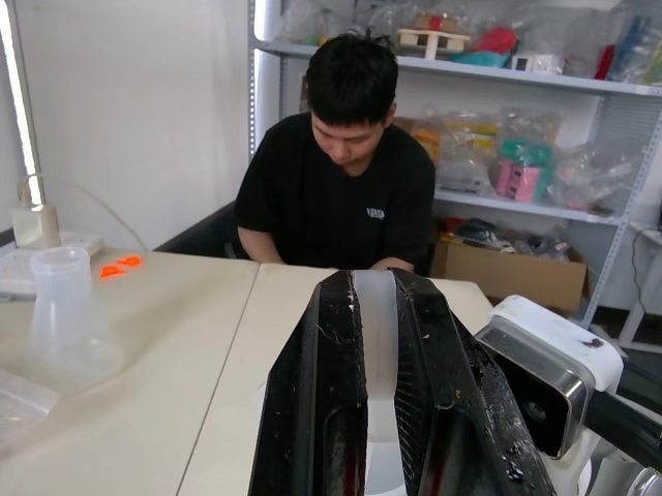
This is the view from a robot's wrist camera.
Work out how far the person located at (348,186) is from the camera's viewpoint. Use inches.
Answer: 37.2 inches.
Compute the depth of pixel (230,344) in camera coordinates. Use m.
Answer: 0.497 meters.
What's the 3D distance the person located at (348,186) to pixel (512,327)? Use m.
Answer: 0.816 meters.
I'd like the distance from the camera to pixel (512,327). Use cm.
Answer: 14.8 centimeters.
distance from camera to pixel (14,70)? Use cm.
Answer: 79.5 centimeters.
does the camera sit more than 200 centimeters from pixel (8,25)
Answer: No.
